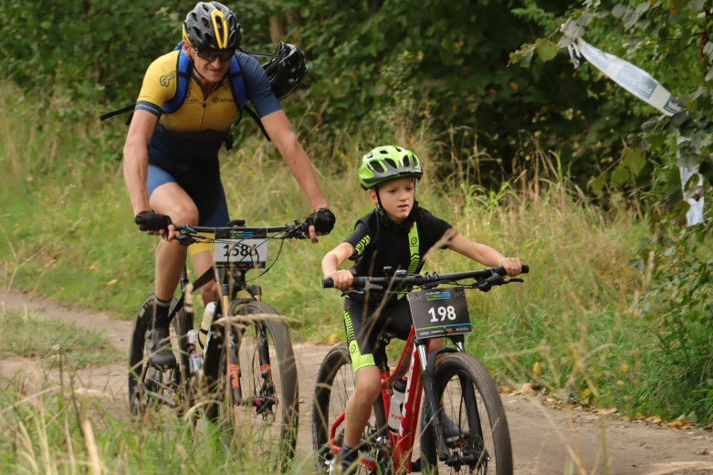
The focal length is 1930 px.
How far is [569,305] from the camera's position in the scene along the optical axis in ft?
47.4

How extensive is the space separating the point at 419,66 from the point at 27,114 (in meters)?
6.91

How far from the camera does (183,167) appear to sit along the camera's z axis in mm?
10742

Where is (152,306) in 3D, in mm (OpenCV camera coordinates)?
(-1194, 404, 11341)

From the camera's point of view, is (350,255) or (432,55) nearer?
(350,255)

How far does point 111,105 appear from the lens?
2907cm

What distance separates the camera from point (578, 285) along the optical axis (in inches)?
593

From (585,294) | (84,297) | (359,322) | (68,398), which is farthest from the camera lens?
(84,297)

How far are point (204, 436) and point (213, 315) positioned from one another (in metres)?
3.18

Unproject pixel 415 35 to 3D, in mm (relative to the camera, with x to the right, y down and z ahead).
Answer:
(775, -2642, 25303)

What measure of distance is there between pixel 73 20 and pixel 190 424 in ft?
69.5

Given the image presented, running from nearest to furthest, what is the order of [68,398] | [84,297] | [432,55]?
[68,398] → [84,297] → [432,55]

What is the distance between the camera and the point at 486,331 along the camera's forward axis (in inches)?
573

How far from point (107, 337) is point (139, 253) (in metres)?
4.48

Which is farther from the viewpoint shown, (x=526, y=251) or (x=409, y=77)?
(x=409, y=77)

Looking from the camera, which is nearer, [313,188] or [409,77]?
[313,188]

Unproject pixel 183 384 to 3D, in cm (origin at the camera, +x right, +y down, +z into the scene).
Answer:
(-65, 55, 730)

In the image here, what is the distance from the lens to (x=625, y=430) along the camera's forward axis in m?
11.5

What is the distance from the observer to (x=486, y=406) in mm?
7421

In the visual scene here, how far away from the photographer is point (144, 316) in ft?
37.8

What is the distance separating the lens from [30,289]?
21.7m

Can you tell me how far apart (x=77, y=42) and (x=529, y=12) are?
7.84 m

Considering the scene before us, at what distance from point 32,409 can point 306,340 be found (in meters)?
9.69
